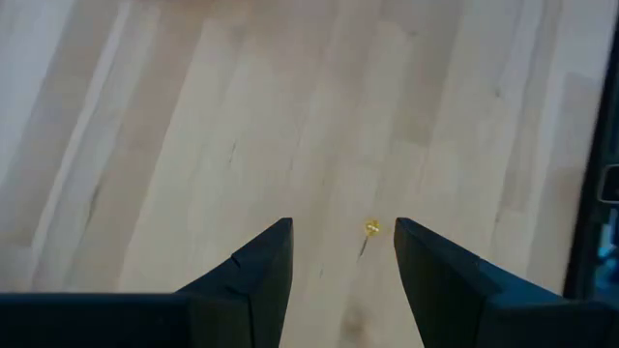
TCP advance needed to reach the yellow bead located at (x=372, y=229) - 9 inches.
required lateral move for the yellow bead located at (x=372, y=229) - Right.
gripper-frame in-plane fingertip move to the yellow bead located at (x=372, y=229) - 2 inches to the right / 5 inches down.
